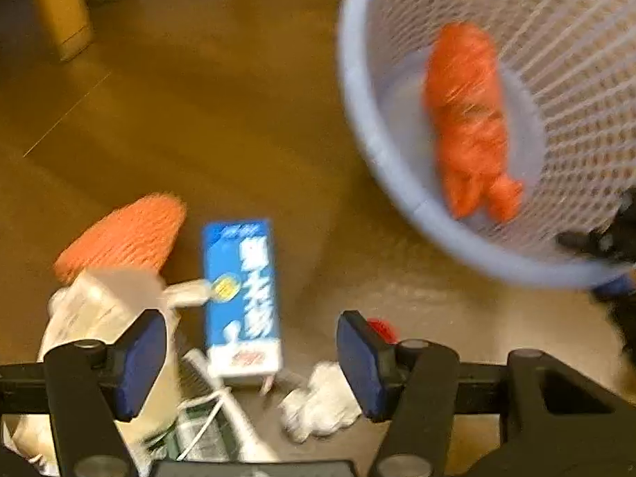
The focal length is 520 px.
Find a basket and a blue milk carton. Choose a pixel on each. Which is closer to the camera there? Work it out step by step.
Basket: pixel (604, 82), depth ≈ 30.7 cm
Blue milk carton: pixel (241, 313), depth ≈ 35.7 cm
Compare the depths: 30.7 < 35.7
Answer: basket
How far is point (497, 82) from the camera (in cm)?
37.6
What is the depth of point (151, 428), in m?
0.268
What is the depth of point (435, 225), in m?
0.237
